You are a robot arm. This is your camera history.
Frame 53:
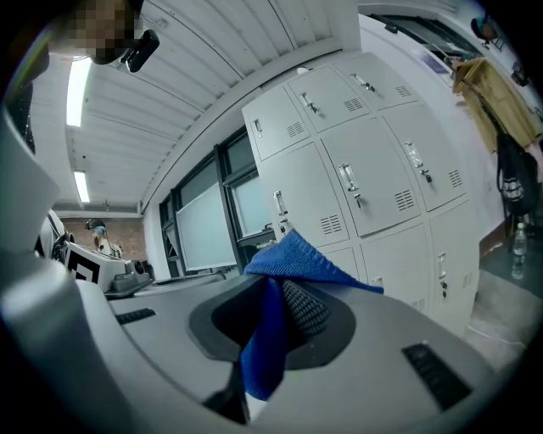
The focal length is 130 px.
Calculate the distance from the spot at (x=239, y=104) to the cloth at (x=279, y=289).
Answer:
195.6 cm
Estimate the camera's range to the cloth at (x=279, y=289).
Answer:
8.9 cm
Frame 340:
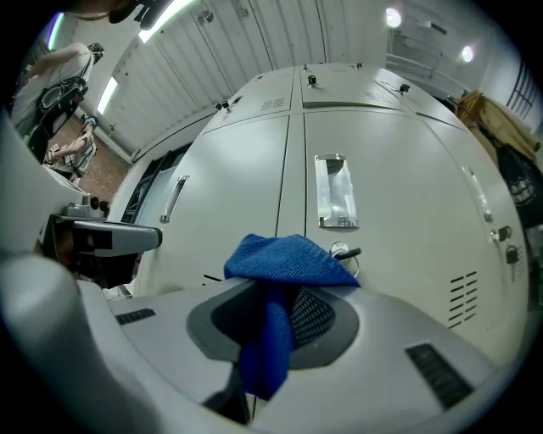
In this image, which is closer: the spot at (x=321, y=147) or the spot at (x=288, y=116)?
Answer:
the spot at (x=321, y=147)
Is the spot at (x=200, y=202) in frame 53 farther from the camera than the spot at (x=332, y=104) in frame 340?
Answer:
yes
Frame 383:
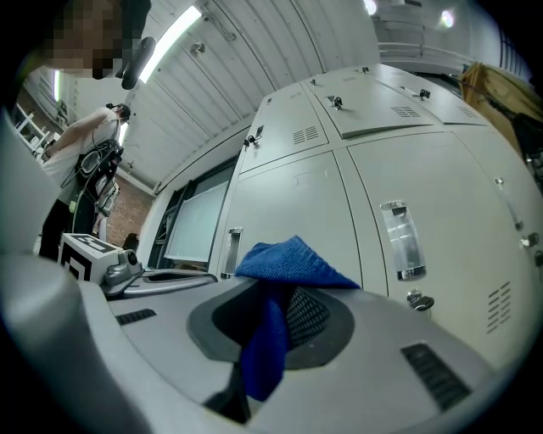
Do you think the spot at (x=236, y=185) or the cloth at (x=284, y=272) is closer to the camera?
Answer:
the cloth at (x=284, y=272)
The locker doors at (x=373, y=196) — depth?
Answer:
17.3 cm
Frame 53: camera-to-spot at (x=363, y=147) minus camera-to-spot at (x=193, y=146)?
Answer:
-134.1 cm
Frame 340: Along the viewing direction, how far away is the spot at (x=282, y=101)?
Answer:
29.2 cm
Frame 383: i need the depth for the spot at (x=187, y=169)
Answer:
265.2 cm
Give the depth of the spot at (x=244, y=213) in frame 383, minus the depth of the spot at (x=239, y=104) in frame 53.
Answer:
-102.3 cm
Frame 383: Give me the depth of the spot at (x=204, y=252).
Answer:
157.9 cm
